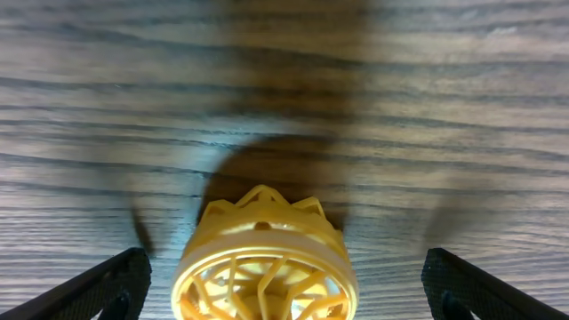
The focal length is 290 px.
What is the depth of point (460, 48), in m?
0.068
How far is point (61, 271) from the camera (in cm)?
10.4
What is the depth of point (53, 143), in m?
0.078
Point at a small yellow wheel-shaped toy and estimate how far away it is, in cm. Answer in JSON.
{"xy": [263, 270], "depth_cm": 7.1}
